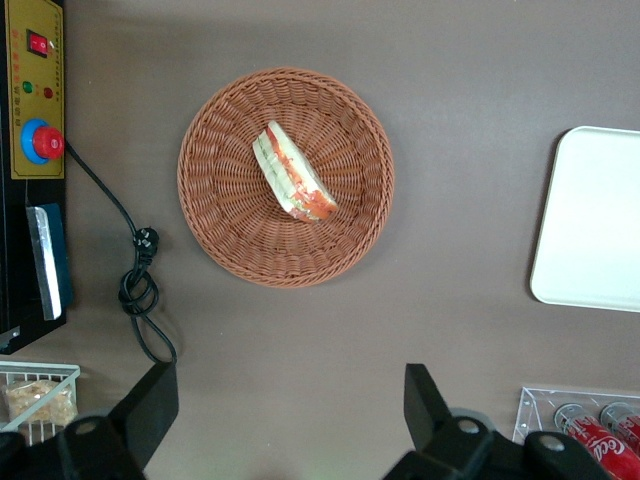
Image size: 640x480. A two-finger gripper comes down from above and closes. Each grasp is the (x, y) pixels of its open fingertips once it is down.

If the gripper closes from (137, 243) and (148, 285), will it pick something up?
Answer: No

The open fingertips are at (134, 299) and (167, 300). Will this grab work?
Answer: No

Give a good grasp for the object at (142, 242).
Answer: [[122, 270], [156, 272]]

